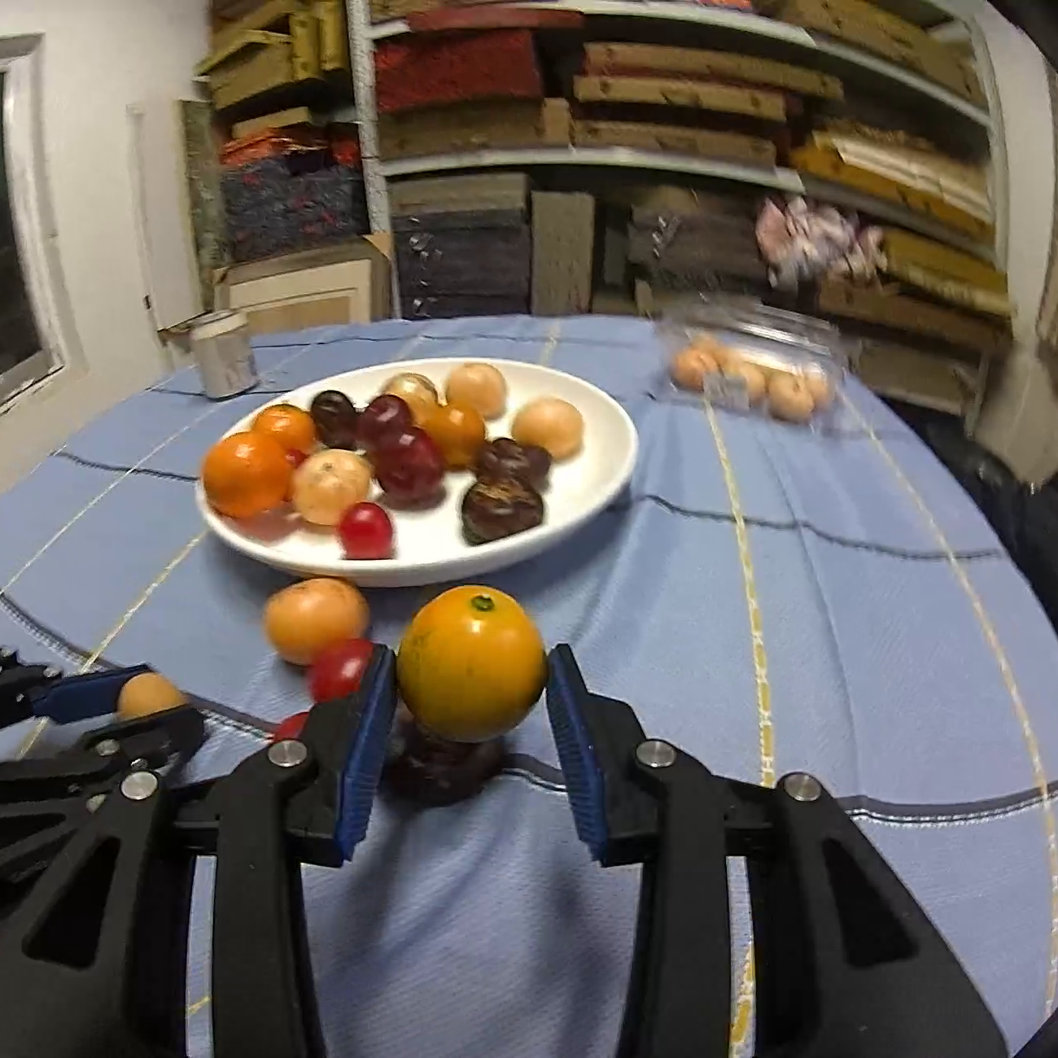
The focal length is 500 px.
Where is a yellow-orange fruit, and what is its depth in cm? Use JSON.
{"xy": [468, 675], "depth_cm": 10.8}
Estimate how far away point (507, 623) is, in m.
0.11
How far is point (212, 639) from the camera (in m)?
0.21
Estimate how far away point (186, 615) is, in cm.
22.5
